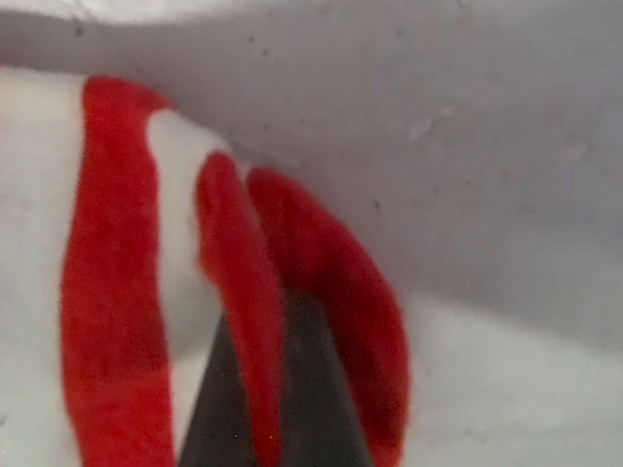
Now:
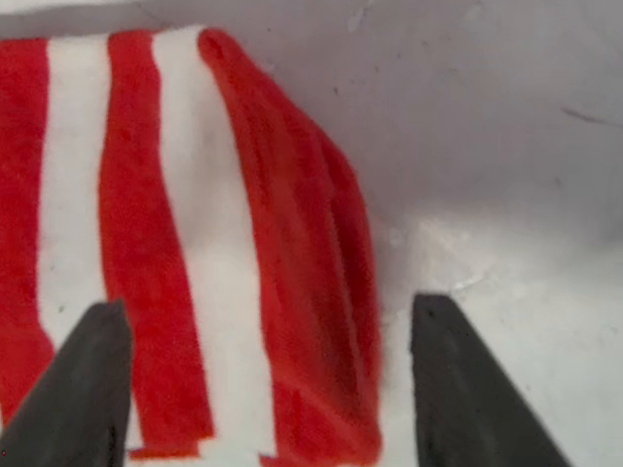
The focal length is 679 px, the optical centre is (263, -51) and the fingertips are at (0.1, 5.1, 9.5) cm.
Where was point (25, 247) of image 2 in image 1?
out of view
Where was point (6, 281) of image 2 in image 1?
out of view
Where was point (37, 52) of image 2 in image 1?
out of view
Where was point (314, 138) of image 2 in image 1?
[353, 272]
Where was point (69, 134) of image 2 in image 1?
[18, 203]
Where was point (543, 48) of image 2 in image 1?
out of view
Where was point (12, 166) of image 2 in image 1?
out of view
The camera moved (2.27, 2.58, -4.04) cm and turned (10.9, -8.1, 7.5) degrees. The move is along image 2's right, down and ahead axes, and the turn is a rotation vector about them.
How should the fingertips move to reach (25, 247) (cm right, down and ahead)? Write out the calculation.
In image 1: out of view, so can't triangulate
Depth by eye ≈ 14.3 cm
Right of the camera ≈ -5.0 cm
Down from the camera ≈ 5.9 cm
Offset = (right, down, depth) - fingertips = (-5.0, 5.9, 14.3) - (0.1, 5.1, 9.5) = (-5.1, 0.8, 4.8) cm
Would the fingertips close on that exact spot? no
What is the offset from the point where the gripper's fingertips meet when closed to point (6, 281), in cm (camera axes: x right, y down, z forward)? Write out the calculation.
In image 1: out of view, so can't triangulate
Depth by eye ≈ 14.4 cm
Right of the camera ≈ -5.5 cm
Down from the camera ≈ 6.6 cm
Offset = (right, down, depth) - fingertips = (-5.5, 6.6, 14.4) - (0.1, 5.1, 9.5) = (-5.6, 1.5, 4.9) cm
Would the fingertips close on that exact spot? no
